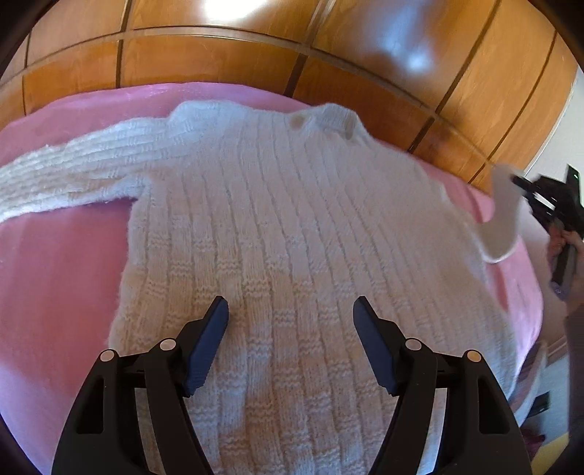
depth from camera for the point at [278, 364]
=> about 113 millimetres
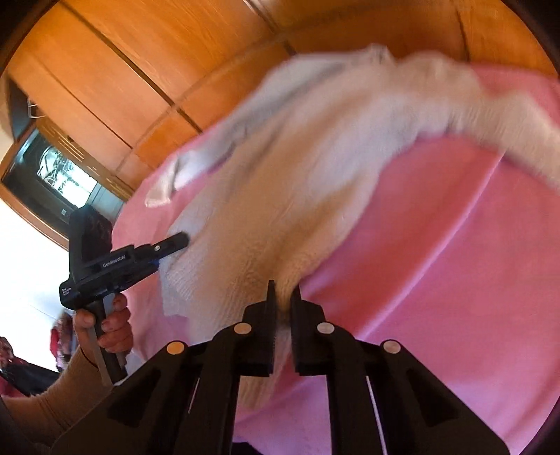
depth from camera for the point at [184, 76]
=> about 450 millimetres
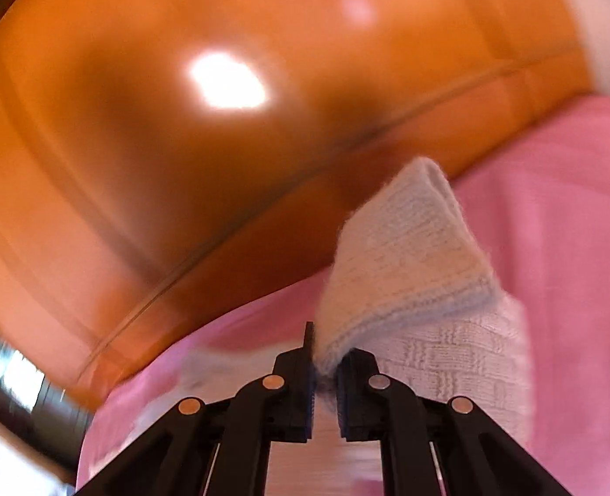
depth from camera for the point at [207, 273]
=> about 456 millimetres
